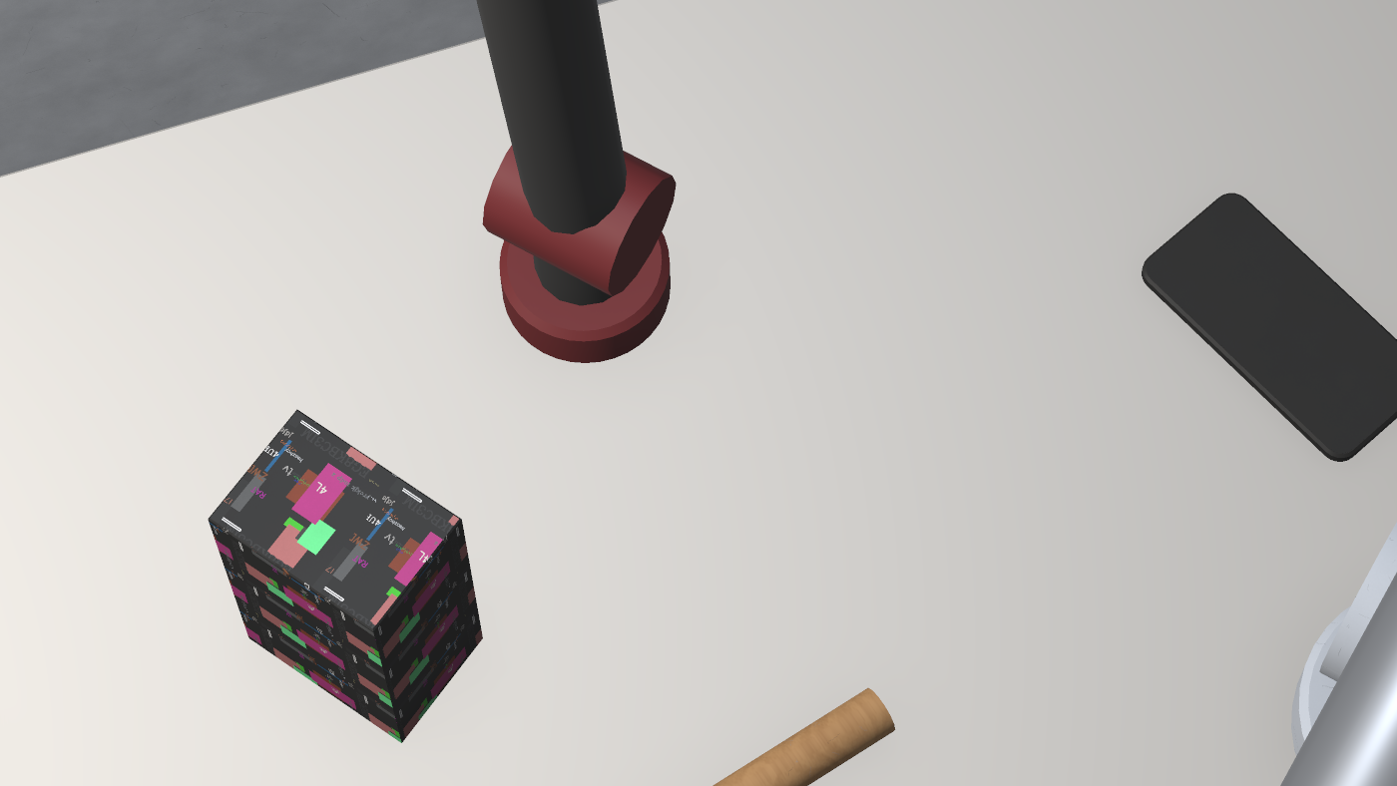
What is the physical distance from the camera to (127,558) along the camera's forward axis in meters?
1.889

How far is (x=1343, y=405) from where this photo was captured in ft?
6.261

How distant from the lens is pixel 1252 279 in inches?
76.25

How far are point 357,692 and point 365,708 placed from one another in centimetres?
2.0

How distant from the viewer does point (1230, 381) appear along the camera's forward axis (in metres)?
1.923

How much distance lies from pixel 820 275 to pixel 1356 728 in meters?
0.566

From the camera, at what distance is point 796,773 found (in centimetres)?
181.7

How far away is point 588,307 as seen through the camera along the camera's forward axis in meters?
1.904

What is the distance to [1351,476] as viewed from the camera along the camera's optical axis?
190.2 cm

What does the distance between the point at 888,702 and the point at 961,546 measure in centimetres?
9.1

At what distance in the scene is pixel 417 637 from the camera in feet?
5.802

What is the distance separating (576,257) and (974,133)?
0.864ft

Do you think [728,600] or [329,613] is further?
[728,600]

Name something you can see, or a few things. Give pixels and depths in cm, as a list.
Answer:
- box (349, 575): 171.1 cm

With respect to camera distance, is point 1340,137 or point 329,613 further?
point 1340,137

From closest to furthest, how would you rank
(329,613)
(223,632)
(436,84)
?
(329,613)
(223,632)
(436,84)

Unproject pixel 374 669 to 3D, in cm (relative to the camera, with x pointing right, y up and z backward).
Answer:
(-15.1, -12.9, -175.9)

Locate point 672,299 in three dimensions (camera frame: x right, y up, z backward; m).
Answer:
(-0.014, 0.048, -1.944)
